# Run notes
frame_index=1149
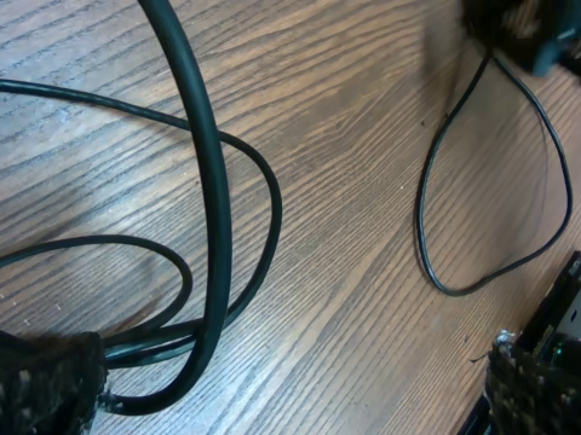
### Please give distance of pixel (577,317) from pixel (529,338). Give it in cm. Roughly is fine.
around 6 centimeters

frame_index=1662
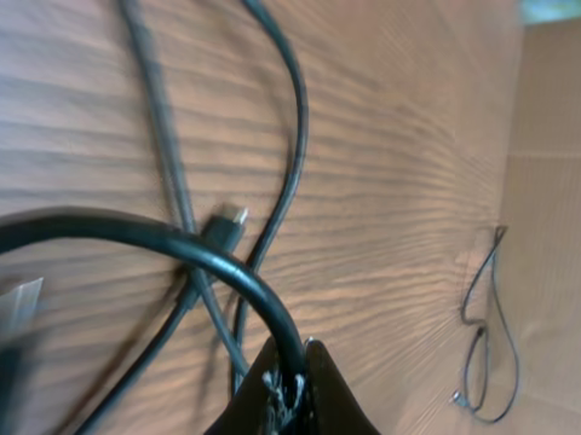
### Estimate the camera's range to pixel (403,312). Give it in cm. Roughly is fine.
around 32 centimeters

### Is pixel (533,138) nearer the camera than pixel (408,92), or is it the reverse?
pixel (408,92)

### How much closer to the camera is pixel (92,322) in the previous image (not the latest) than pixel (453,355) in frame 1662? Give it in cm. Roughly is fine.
30 centimeters

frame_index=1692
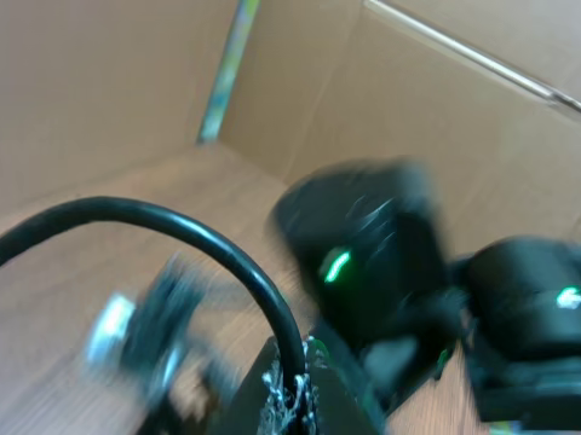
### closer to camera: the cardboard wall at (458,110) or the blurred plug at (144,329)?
the blurred plug

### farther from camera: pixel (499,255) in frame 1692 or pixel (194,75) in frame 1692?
pixel (194,75) in frame 1692

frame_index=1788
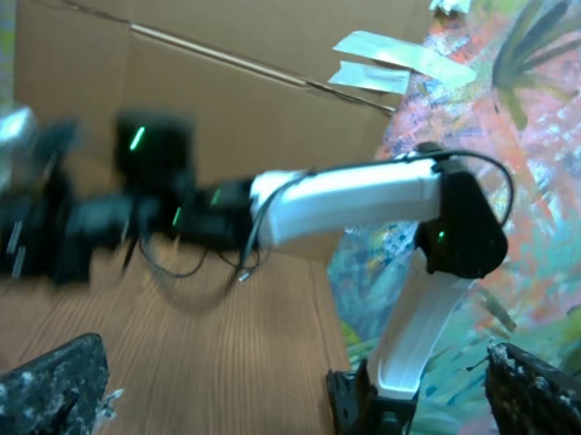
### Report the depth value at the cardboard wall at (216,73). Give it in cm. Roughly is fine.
around 86 centimeters

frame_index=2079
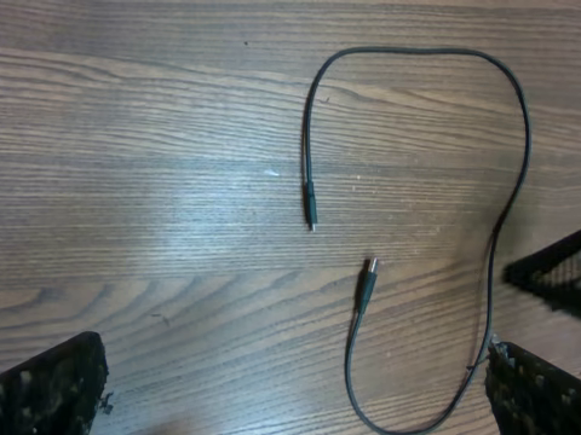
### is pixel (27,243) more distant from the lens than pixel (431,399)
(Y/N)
N

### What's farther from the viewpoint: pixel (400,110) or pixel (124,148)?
pixel (400,110)

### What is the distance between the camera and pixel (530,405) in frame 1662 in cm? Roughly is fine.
around 61 centimeters

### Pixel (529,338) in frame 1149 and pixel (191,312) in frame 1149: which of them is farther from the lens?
pixel (529,338) in frame 1149

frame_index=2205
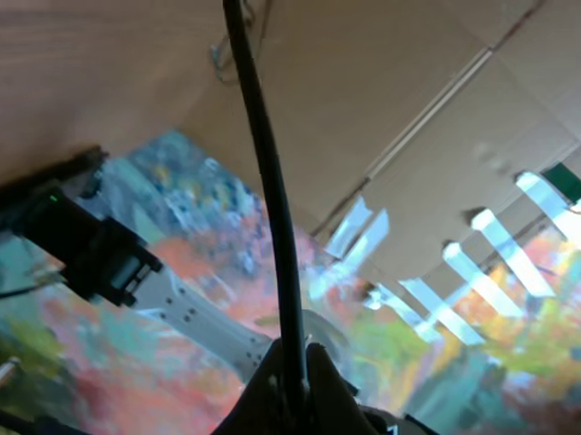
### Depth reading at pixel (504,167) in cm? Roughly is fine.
around 93 centimeters

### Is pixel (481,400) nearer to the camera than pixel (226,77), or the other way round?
pixel (226,77)

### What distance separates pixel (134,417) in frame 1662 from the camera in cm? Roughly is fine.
around 13 centimeters

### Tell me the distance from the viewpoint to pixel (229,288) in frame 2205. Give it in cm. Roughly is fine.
around 117 centimeters

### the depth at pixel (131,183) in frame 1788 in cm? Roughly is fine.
around 36 centimeters

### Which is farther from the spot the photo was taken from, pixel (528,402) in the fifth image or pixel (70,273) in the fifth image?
pixel (70,273) in the fifth image

